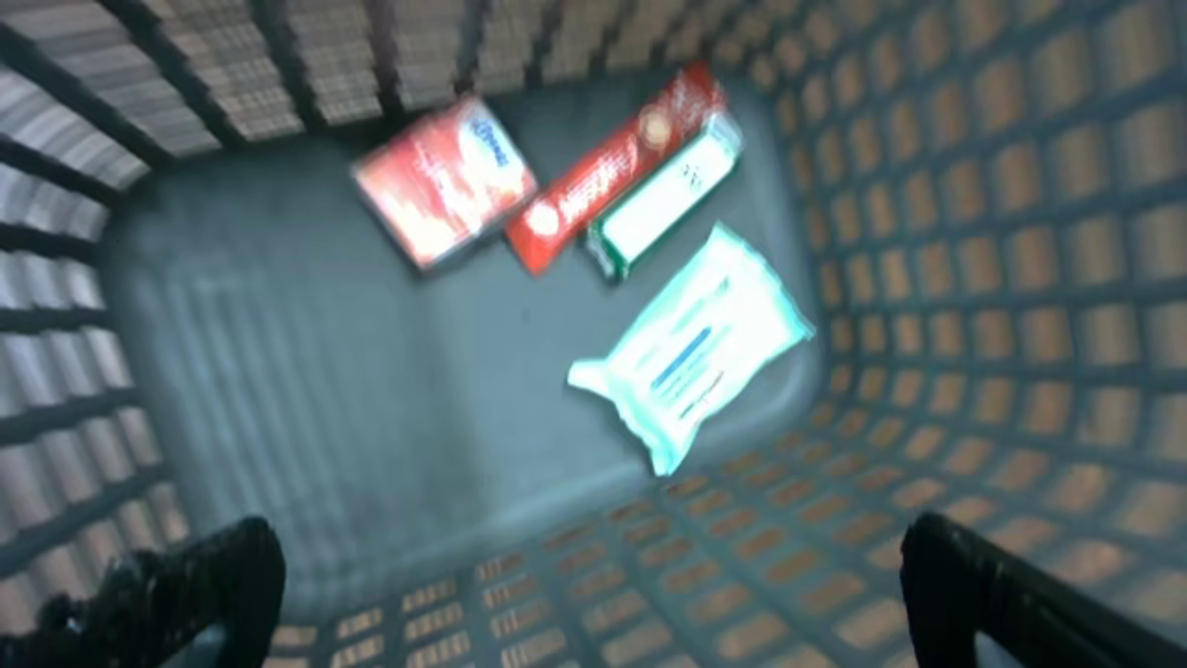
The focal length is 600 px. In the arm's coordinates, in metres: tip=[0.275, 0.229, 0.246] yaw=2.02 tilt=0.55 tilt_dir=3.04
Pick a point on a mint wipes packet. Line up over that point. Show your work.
Mint wipes packet: at (718, 323)
Going straight down, the gripper lands at: (457, 399)
Gap right in the image ≈ 0.140 m
Gap up in the image ≈ 0.041 m
Image right, in the arm's axes = (cos(yaw), sin(yaw)) = (cos(2.02), sin(2.02)) = (-0.434, 0.901)
Image up, in the arm's axes = (-sin(yaw), cos(yaw)) = (-0.901, -0.434)
Move = gap right × image right + gap up × image up = 0.140 × (-0.434, 0.901) + 0.041 × (-0.901, -0.434) = (-0.098, 0.108) m
New position = tip + move = (0.275, 0.229) + (-0.098, 0.108) = (0.177, 0.337) m
Distance to move = √((-0.098)² + 0.108²) = 0.146 m
Lined up to begin with (within 0.02 m)? 0.146 ≥ 0.02, so no
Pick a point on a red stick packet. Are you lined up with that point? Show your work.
Red stick packet: at (616, 166)
Going straight down, the gripper lands at: (457, 399)
Gap right in the image ≈ 0.082 m
Gap up in the image ≈ 0.127 m
Image right, in the arm's axes = (cos(yaw), sin(yaw)) = (cos(2.02), sin(2.02)) = (-0.434, 0.901)
Image up, in the arm's axes = (-sin(yaw), cos(yaw)) = (-0.901, -0.434)
Move = gap right × image right + gap up × image up = 0.082 × (-0.434, 0.901) + 0.127 × (-0.901, -0.434) = (-0.150, 0.019) m
New position = tip + move = (0.275, 0.229) + (-0.150, 0.019) = (0.125, 0.248) m
Distance to move = √((-0.150)² + 0.019²) = 0.151 m
Lined up (within 0.02 m)? 0.151 ≥ 0.02, so no
